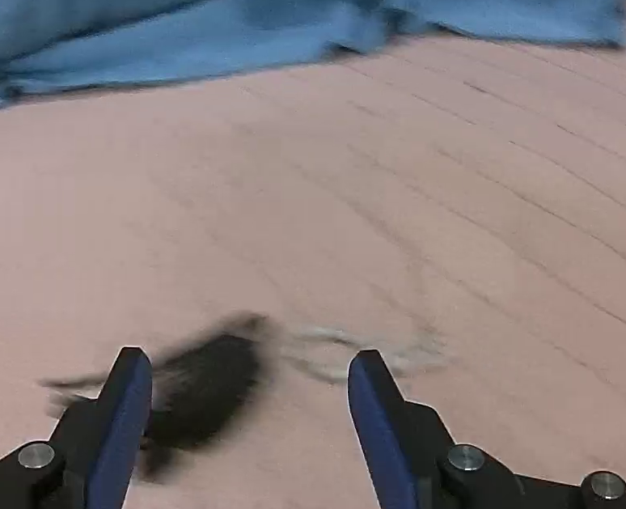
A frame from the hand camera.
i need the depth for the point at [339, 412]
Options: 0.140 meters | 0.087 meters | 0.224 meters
0.224 meters
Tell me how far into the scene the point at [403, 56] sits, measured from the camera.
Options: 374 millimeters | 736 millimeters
374 millimeters
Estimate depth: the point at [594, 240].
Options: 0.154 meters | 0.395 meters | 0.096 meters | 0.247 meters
0.247 meters
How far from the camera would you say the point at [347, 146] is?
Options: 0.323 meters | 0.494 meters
0.323 meters
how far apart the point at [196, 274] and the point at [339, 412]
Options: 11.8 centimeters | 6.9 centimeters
11.8 centimeters
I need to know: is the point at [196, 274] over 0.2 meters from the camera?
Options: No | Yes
Yes
